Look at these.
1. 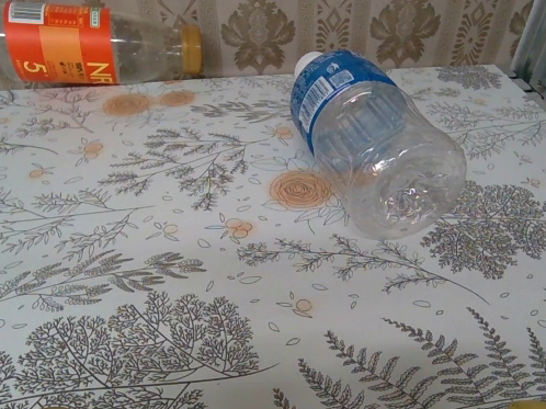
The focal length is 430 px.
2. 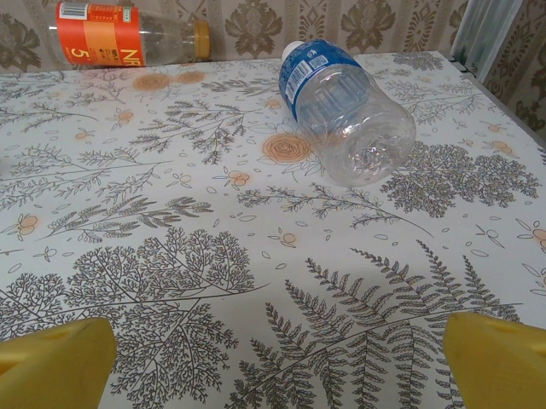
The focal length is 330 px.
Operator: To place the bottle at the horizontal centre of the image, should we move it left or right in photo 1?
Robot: left
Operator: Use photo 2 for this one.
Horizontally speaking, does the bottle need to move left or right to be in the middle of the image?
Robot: left
